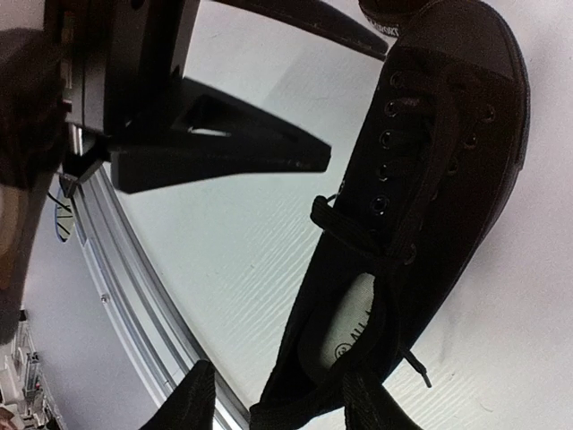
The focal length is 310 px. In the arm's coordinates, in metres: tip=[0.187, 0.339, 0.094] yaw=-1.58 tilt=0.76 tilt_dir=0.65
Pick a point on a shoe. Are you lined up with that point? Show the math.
Shoe: at (389, 15)
Spot straight below the gripper: (352, 324)
Offset right in the image ~ 0.037 m
Offset up in the image ~ 0.177 m
Image right, in the arm's axes = (cos(yaw), sin(yaw)) = (cos(-1.58), sin(-1.58)) = (-0.009, -1.000)
Image up, in the arm's axes = (-sin(yaw), cos(yaw)) = (1.000, -0.009)
Move = offset right * image right + offset up * image up = 0.037 * (-0.009, -1.000) + 0.177 * (1.000, -0.009) = (0.177, -0.039) m
New position = tip + move = (0.187, 0.339) + (0.177, -0.039) = (0.364, 0.300) m
Length of the move = sqrt(0.177**2 + (-0.039)**2) = 0.181 m
Lined up (within 0.02 m)? 0.181 >= 0.02, so no
